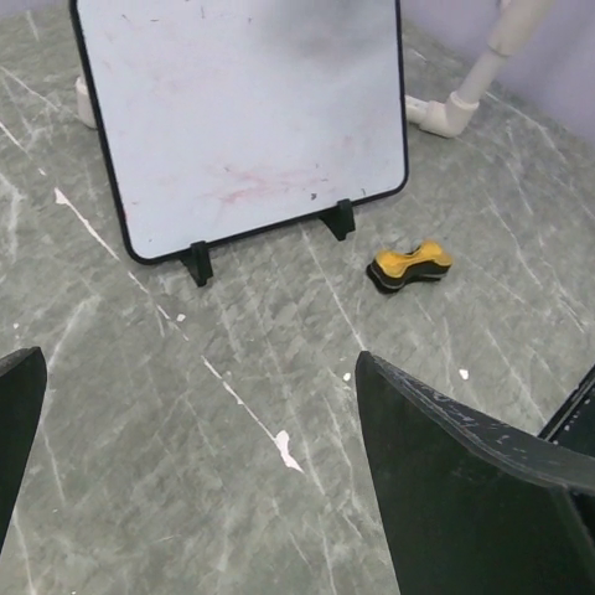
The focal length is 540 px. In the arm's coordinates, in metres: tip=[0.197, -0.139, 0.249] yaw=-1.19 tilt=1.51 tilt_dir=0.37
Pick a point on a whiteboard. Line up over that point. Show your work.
Whiteboard: at (247, 87)
Going straight down, the gripper lands at: (152, 543)
Offset right in the image ~ 0.043 m
Offset up in the image ~ 0.326 m
Image right, in the arm's axes = (cos(yaw), sin(yaw)) = (cos(-1.19), sin(-1.19)) = (0.372, -0.928)
Image up, in the arm's axes = (-sin(yaw), cos(yaw)) = (0.928, 0.372)
Move = offset right * image right + offset up * image up = 0.043 * (0.372, -0.928) + 0.326 * (0.928, 0.372) = (0.319, 0.081) m
Goal = tip + move = (0.197, -0.139) + (0.319, 0.081) = (0.516, -0.058) m
Length of the move = sqrt(0.319**2 + 0.081**2) = 0.329 m
Lined up before the move (within 0.02 m)? 0.329 >= 0.02, so no
